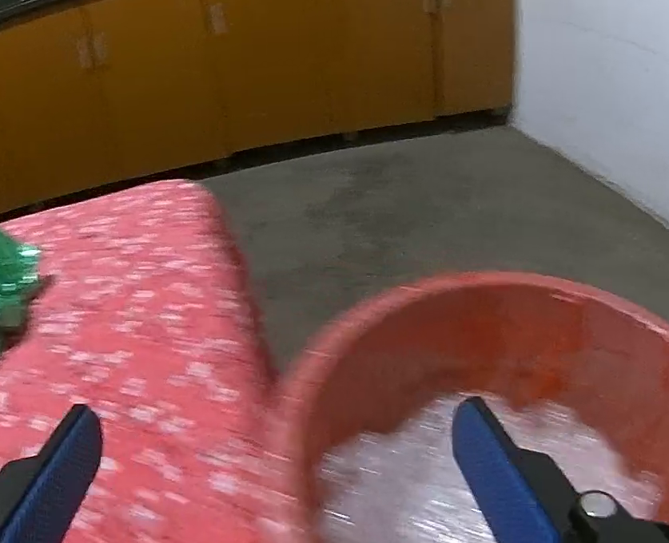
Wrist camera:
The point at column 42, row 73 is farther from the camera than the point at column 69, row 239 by 87 cm.
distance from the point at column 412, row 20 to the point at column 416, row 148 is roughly 48 cm
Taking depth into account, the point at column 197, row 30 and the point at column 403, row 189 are 82 cm apart.
